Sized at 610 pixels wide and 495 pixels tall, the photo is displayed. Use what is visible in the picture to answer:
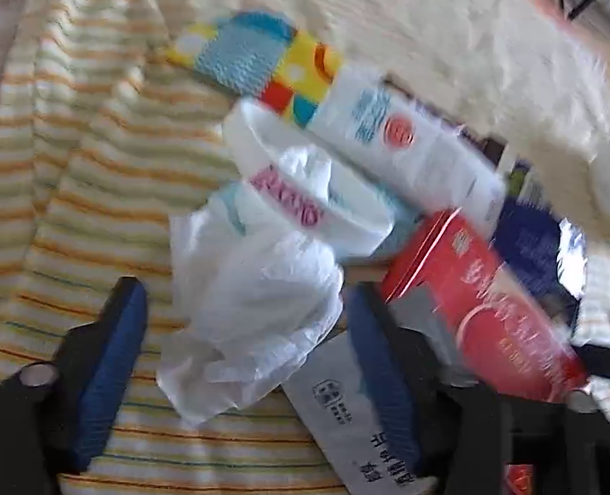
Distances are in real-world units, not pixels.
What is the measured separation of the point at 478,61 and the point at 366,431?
250 mm

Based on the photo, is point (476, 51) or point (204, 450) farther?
point (476, 51)

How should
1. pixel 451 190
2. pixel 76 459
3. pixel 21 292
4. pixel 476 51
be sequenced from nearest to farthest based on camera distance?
pixel 76 459
pixel 21 292
pixel 451 190
pixel 476 51

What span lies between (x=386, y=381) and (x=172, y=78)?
0.139m

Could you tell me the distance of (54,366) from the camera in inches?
2.97

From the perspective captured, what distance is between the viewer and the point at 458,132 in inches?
8.15

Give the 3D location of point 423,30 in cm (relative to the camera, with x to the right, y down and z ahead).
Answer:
(8.0, -13.6, 25.7)

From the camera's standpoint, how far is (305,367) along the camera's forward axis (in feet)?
0.496

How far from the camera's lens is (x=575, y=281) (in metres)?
0.213

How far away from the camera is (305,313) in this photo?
0.124 m

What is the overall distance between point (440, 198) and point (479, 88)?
11.7 cm

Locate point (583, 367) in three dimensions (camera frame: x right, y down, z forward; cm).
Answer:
(14.3, 6.6, 19.1)

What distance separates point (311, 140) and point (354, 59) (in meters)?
0.070

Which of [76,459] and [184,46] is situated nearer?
[76,459]

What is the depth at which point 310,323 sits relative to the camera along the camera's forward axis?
0.413 ft

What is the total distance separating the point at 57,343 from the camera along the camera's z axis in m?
0.120

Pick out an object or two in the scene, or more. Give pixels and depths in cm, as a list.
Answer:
- white wet-wipe packet [402, 146]: 18.5 cm
- crumpled white tissue [249, 306]: 12.2 cm
- white paper cup [301, 181]: 13.1 cm

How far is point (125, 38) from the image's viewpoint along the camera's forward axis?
6.36 inches
